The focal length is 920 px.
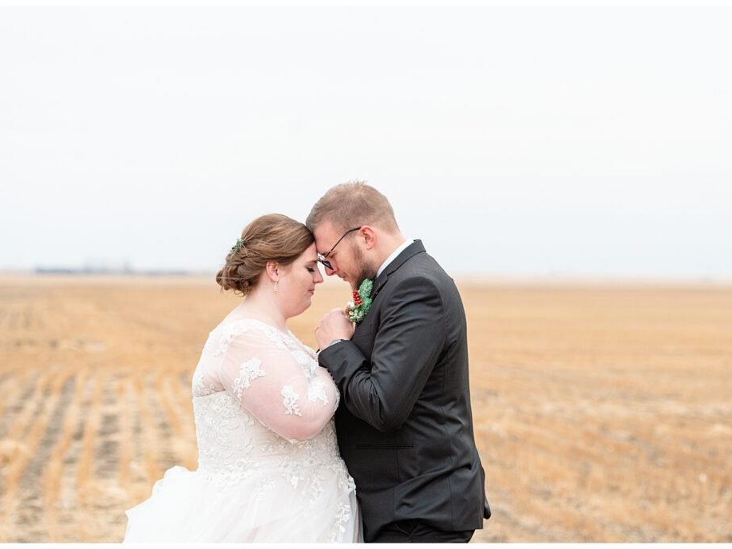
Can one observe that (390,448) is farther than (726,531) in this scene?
No

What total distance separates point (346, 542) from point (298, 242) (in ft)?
4.30

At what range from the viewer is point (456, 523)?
385 cm

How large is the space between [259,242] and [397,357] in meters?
0.85

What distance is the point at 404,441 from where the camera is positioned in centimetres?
384

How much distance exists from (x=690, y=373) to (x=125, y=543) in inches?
843

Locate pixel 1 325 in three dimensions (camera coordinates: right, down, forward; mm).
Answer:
(-15358, 2134, 39016)

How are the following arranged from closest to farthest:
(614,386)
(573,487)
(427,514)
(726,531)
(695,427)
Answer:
(427,514) < (726,531) < (573,487) < (695,427) < (614,386)

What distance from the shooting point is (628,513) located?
1052 centimetres

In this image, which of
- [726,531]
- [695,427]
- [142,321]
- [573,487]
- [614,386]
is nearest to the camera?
[726,531]

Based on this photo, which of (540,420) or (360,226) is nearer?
(360,226)

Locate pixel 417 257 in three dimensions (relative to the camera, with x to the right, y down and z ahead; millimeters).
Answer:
(225, -74, 4002)

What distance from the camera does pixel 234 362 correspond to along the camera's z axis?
388 centimetres

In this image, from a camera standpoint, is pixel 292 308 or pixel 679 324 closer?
pixel 292 308

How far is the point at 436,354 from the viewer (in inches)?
148

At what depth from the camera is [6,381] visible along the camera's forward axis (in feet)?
67.8

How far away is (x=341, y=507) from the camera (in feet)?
13.1

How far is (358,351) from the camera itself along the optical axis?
3836mm

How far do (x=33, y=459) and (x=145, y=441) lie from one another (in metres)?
1.72

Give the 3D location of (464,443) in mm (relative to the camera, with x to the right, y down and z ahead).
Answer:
(418, 719, 3930)

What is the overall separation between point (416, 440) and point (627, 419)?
534 inches

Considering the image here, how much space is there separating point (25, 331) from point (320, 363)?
33.7m

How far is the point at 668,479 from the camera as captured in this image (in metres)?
12.0
